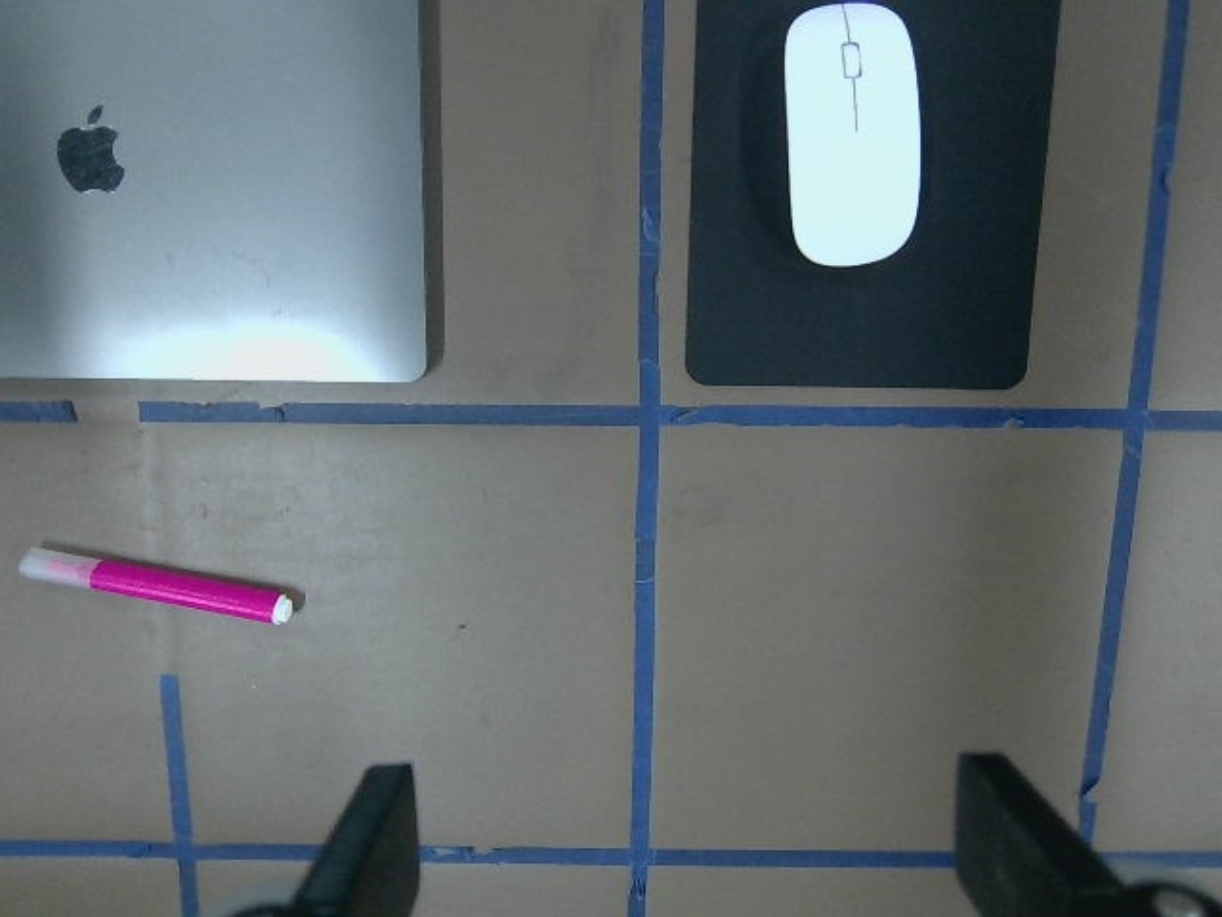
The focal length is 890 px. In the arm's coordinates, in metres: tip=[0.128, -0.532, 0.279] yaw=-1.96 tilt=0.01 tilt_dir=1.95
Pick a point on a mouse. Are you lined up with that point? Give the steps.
Mouse: at (850, 62)
Where the gripper would land: (644, 507)
Error right in the picture ≈ 0.092 m
Error up in the picture ≈ 0.199 m
Picture right, in the arm's axes = (cos(yaw), sin(yaw)) = (cos(-1.96), sin(-1.96)) = (-0.379, -0.925)
Picture up, in the arm's axes = (-sin(yaw), cos(yaw)) = (0.925, -0.379)
Move = error right × picture right + error up × picture up = 0.092 × (-0.379, -0.925) + 0.199 × (0.925, -0.379) = (0.149, -0.161) m
Goal = tip + move = (0.128, -0.532) + (0.149, -0.161) = (0.277, -0.693) m
Distance to move = √(0.149² + (-0.161)²) = 0.219 m
Lined up (within 0.02 m)? 0.219 ≥ 0.02, so no
